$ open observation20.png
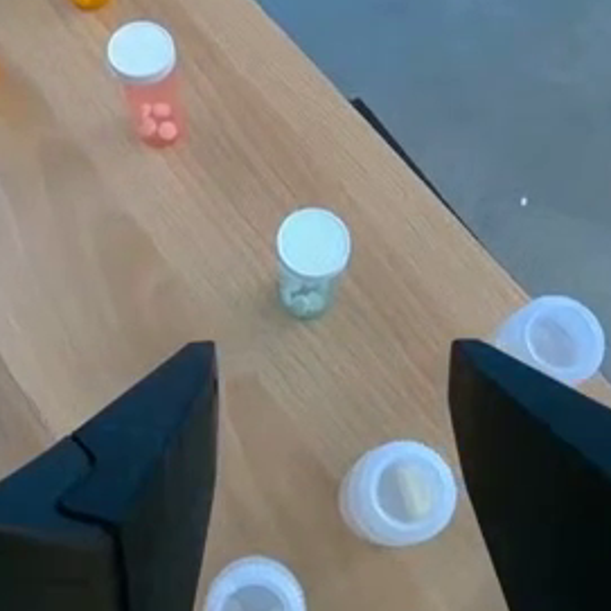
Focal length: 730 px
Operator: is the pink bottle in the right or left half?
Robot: left
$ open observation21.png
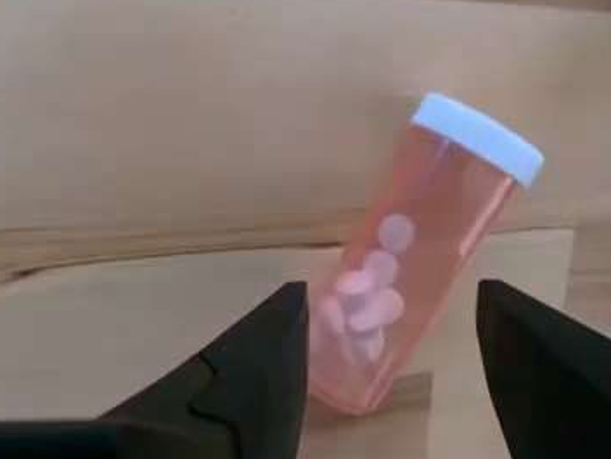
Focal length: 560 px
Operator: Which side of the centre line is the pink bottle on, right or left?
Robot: right
